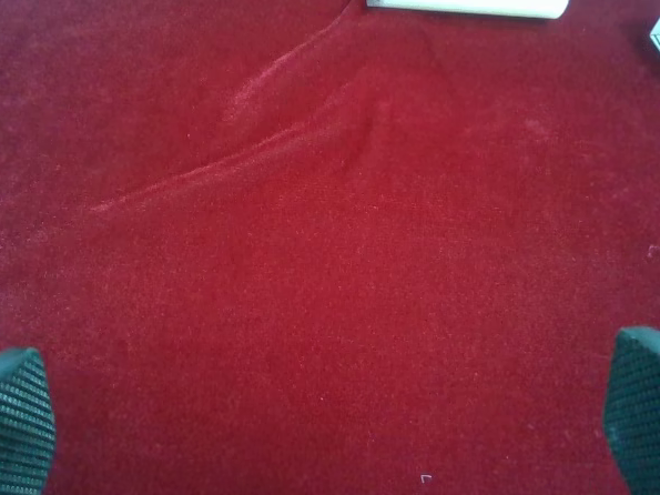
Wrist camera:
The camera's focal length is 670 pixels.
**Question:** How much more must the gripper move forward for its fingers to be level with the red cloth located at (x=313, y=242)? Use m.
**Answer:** 0.284 metres.

